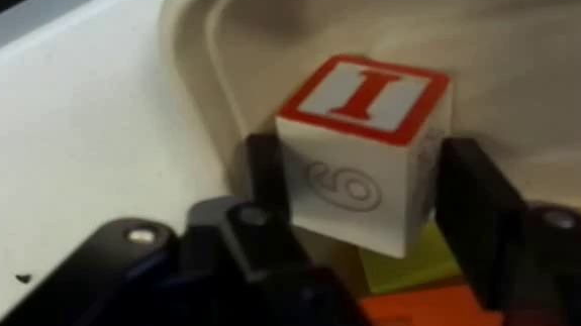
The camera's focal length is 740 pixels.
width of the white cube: 3.4 centimeters
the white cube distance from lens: 15.4 centimeters
